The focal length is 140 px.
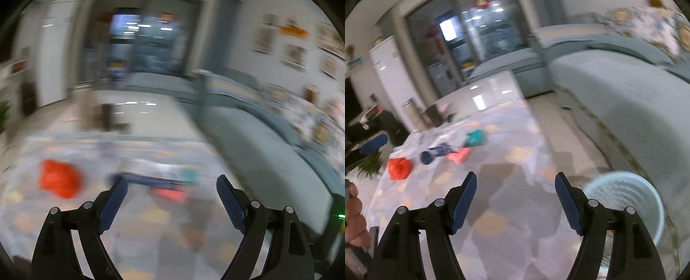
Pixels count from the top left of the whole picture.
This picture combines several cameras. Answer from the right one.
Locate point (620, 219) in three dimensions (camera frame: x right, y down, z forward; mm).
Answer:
(62, 48, 57)

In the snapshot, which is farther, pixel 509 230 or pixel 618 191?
pixel 618 191

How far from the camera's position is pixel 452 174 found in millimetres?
289

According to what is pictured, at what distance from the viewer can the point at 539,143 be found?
0.28 metres

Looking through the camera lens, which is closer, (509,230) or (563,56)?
(509,230)

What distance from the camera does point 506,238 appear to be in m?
0.16

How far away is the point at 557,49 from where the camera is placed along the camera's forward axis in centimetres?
82.9

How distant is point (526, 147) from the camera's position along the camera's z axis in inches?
11.16

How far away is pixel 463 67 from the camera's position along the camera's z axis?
290.7cm

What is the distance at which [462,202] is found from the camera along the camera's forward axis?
0.257 ft

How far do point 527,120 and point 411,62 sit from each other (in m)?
2.50

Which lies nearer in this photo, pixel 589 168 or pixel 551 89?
pixel 589 168

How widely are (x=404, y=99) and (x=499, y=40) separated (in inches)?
71.40

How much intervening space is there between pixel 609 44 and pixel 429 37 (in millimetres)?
3865

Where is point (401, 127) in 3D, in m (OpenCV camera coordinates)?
(-1.840, -0.198, 1.678)

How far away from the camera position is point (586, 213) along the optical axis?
0.221ft

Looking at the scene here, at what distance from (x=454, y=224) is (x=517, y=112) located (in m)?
0.36
